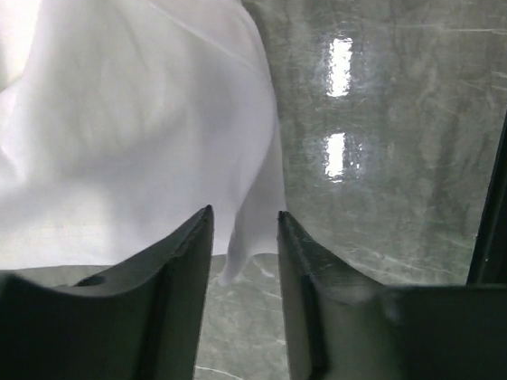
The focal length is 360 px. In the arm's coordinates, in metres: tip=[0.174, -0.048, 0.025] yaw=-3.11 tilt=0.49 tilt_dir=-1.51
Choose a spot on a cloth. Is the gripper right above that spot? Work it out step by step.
Cloth: pixel (125, 106)
Going straight down, the gripper lands at: (246, 203)
Error right in the image: about -0.048 m
Error up in the image: about 0.046 m
Image right, in the arm's axes = (cos(yaw), sin(yaw)) = (cos(-3.11), sin(-3.11)) = (-1.000, -0.032)
Image up, in the arm's axes = (-sin(yaw), cos(yaw)) = (0.032, -1.000)
Move = error right * image right + error up * image up = -0.048 * (-1.000, -0.032) + 0.046 * (0.032, -1.000) = (0.049, -0.044) m
Goal = tip + move = (0.174, -0.048) + (0.049, -0.044) = (0.223, -0.092) m
Length of the move = sqrt(0.049^2 + (-0.044)^2) = 0.066 m
Lined up (within 0.02 m)? 0.066 >= 0.02, so no
